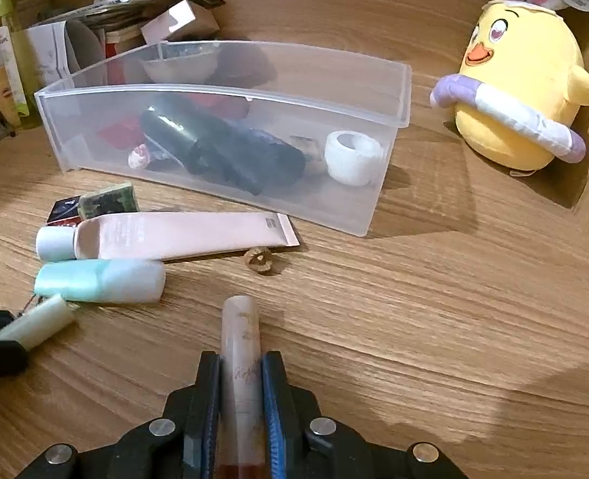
(1) Estimate the real-world distance between the surface at (59, 208) and the surface at (28, 352). I need it in inches. Reply in plain English.
Solution: As the crow flies, the surface at (59, 208) to the surface at (28, 352) is 4.4 inches.
(2) Need depth of the surface at (199, 468) from the camera. I need it in inches. Reply in plain English.
Solution: The range from the camera to the surface at (199, 468) is 2.4 inches.
(3) depth from camera for the surface at (28, 352)
I need it in inches. Reply in plain English.
Solution: The surface at (28, 352) is at a depth of 4.5 inches.
